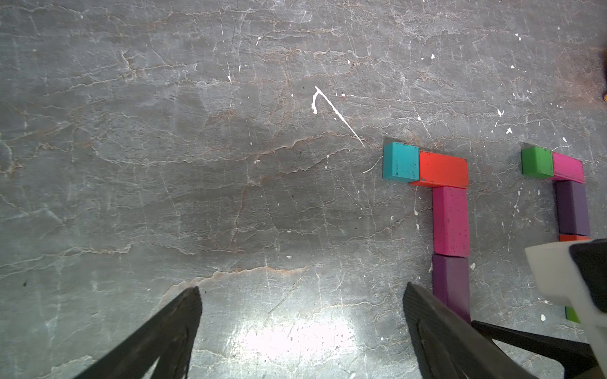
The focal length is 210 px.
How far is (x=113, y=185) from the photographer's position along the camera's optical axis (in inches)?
5.71

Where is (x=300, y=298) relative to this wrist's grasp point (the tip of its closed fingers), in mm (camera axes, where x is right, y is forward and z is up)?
(-2, 73, -36)

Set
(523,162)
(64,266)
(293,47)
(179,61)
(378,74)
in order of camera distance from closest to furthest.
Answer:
(64,266) < (179,61) < (293,47) < (378,74) < (523,162)

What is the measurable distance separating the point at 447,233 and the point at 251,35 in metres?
0.25

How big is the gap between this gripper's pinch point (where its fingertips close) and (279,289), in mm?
77

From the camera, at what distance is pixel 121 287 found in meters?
0.14

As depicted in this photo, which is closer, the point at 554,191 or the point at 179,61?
the point at 179,61

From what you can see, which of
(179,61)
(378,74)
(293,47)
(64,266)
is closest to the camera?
(64,266)

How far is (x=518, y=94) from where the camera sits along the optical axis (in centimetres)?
27.9

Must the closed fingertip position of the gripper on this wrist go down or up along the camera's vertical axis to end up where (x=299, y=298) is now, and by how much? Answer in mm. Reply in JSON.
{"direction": "down", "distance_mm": 37}

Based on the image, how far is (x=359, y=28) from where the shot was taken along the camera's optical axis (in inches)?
8.68

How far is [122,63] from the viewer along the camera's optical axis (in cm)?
15.7

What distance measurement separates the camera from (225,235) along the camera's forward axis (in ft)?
0.52

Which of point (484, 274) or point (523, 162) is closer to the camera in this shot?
point (484, 274)

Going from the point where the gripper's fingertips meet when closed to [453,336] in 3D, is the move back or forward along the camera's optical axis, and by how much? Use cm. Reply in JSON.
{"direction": "back", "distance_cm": 2.8}

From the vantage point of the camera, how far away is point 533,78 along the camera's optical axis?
293mm

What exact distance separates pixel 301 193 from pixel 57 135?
171mm

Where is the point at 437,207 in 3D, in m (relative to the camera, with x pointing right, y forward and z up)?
(0.133, 0.210, -0.025)

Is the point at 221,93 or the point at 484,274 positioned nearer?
the point at 221,93

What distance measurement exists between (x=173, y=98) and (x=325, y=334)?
0.21 m

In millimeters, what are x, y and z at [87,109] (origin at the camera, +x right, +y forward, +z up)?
(-149, 147, 47)

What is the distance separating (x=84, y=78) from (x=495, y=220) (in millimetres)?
395

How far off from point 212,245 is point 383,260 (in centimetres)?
14.6

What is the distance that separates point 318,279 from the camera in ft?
0.57

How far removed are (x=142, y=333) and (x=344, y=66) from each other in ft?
0.74

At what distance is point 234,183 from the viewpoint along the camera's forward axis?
6.57 inches

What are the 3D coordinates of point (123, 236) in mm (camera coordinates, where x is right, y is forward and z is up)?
(-120, 143, -35)
